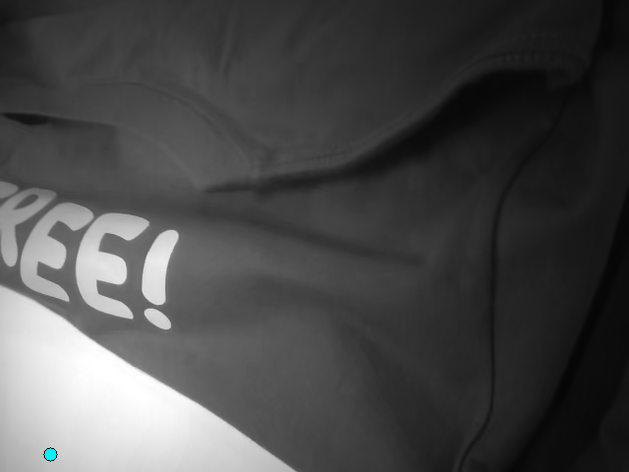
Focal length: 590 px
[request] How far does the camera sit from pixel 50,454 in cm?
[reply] 32.3 cm
